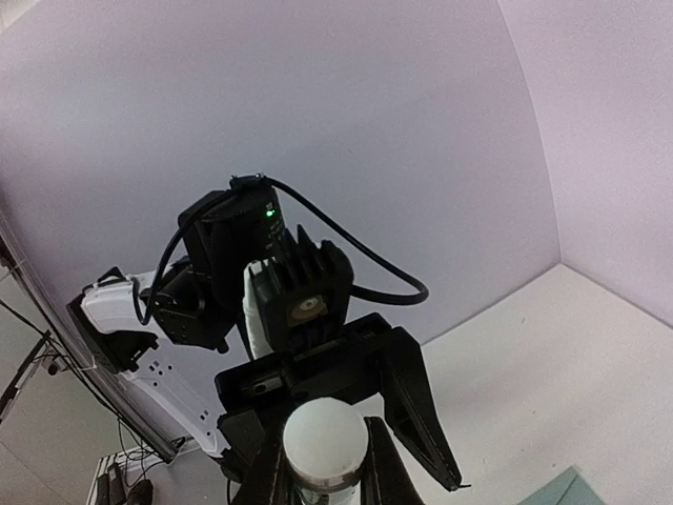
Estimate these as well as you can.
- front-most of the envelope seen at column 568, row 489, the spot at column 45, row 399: envelope seen at column 568, row 489
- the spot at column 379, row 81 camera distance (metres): 0.568
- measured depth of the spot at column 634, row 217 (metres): 0.490
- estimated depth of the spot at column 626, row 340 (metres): 0.495
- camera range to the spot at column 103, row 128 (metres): 0.505
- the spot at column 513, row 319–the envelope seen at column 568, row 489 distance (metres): 0.398
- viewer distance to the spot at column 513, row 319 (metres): 0.695
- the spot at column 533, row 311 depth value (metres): 0.682
